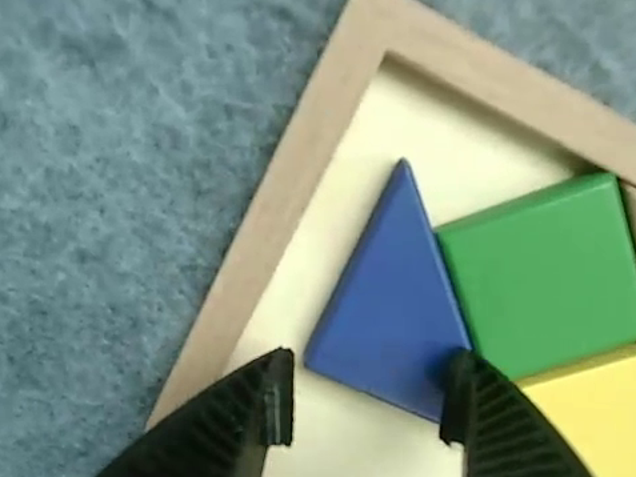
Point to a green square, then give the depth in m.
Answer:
(544, 275), 0.115 m

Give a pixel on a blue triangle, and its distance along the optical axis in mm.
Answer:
(390, 304), 120 mm

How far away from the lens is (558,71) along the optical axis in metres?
0.116

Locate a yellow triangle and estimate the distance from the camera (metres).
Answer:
(616,421), 0.123 metres

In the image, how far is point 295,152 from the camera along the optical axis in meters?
0.113

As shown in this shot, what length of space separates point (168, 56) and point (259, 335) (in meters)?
0.059

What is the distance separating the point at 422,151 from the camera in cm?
11.8

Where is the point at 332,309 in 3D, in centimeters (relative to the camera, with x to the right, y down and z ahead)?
(0.3, 1.5, 12.2)

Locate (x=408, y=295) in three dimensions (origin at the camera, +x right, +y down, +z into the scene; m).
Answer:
(0.018, 0.011, 0.119)

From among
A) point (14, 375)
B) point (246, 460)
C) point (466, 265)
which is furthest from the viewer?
point (14, 375)

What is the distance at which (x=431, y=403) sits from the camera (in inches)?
4.93

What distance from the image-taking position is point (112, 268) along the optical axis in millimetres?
129

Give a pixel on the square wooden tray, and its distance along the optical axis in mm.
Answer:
(279,209), 116 mm

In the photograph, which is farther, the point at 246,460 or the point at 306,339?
the point at 306,339

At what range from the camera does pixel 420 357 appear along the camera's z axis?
12.3 cm

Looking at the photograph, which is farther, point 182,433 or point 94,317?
point 94,317

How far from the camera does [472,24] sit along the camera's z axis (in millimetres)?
114

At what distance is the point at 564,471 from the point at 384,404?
50 mm

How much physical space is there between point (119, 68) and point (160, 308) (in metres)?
0.050

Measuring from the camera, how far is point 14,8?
0.384ft

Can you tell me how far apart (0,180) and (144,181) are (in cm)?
2.9
